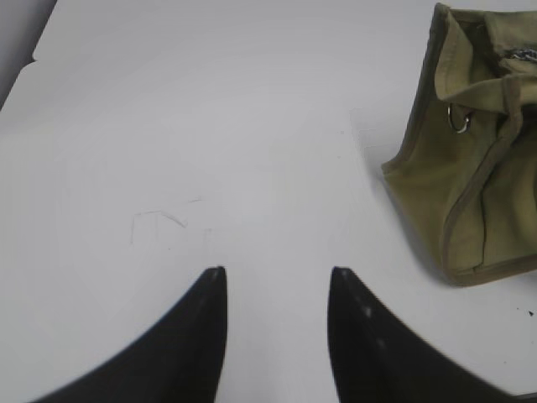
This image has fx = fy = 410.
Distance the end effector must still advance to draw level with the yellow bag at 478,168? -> 0.191m
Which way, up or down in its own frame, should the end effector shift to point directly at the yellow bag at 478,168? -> Down
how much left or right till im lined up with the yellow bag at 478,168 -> Right: 0.150m
